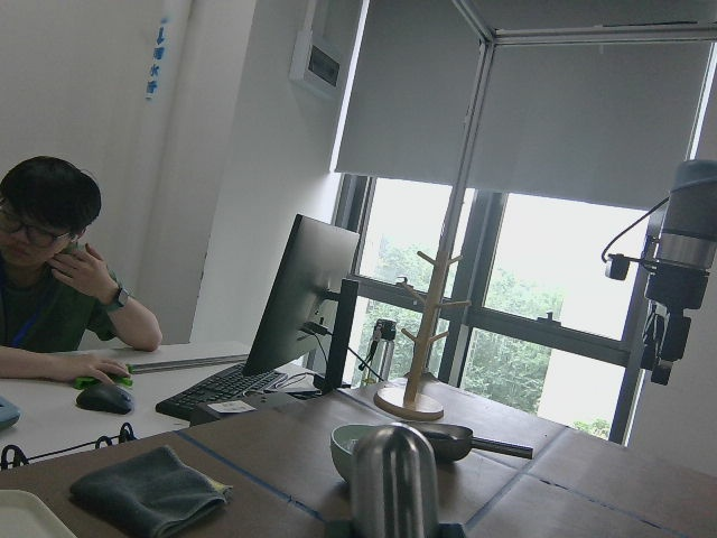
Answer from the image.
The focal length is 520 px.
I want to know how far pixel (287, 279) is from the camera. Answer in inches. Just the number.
38.7
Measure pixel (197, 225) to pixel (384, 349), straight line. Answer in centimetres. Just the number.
130.9
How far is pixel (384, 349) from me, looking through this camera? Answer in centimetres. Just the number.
137.3
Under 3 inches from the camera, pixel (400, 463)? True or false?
false
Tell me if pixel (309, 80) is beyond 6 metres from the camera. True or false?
false
